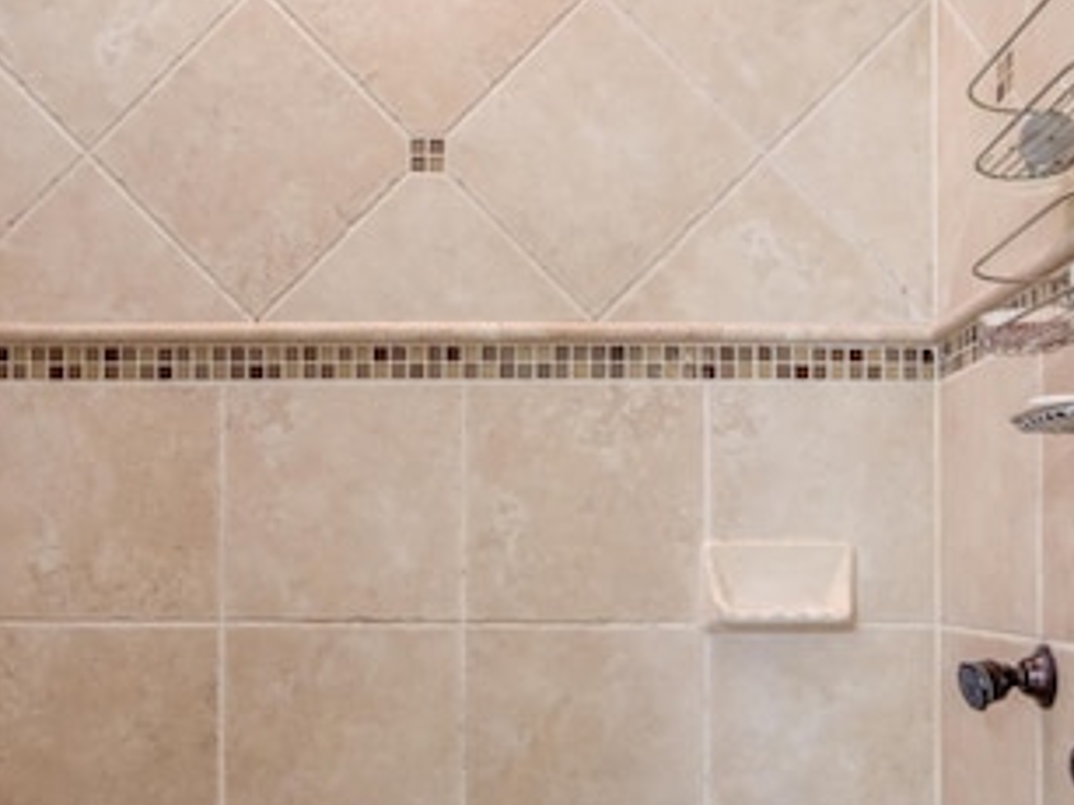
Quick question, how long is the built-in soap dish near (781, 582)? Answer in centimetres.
Around 17 cm long.
